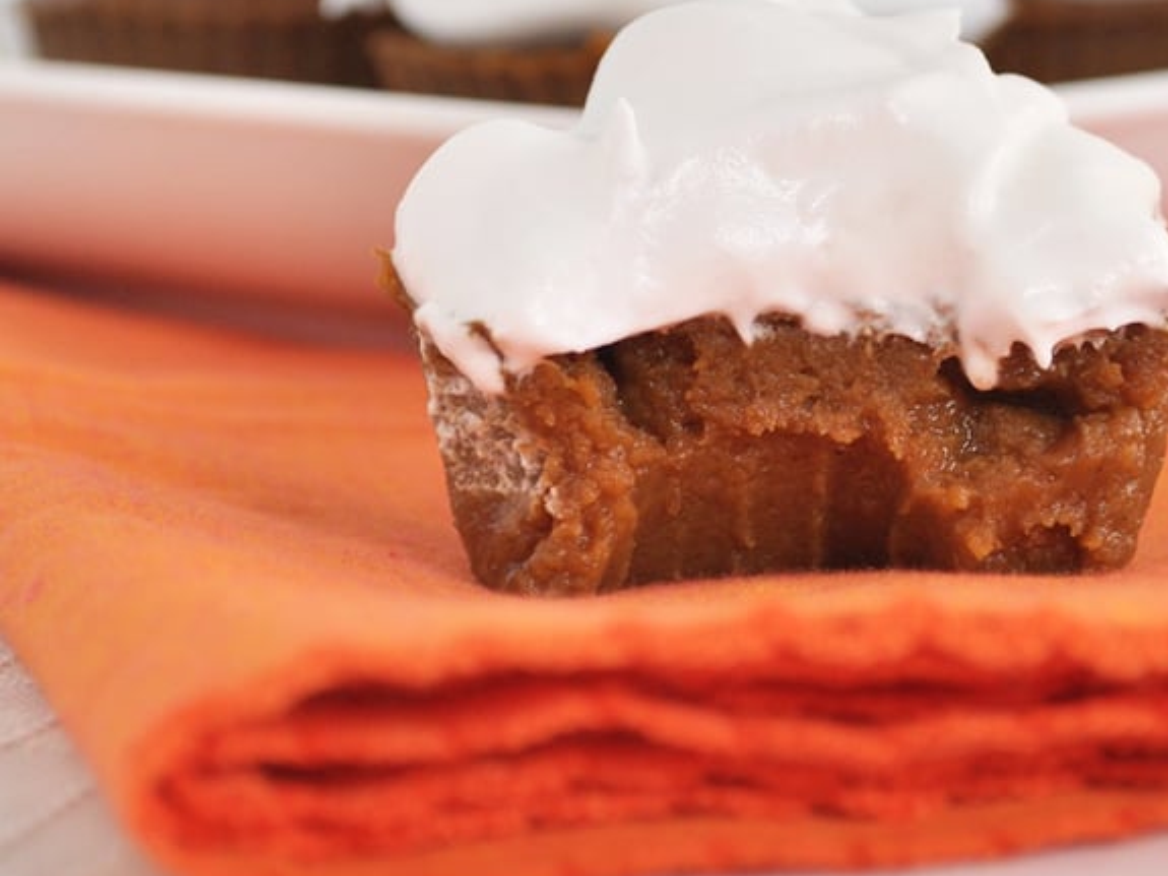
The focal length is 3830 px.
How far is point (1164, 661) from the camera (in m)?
0.276
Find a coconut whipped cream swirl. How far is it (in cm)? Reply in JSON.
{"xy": [787, 200], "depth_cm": 31.3}
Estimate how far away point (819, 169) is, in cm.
31.4
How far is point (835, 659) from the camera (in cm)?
27.4
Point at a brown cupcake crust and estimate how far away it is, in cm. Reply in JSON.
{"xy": [815, 450], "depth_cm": 31.6}
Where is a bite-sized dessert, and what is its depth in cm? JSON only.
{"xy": [793, 309], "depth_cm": 31.3}
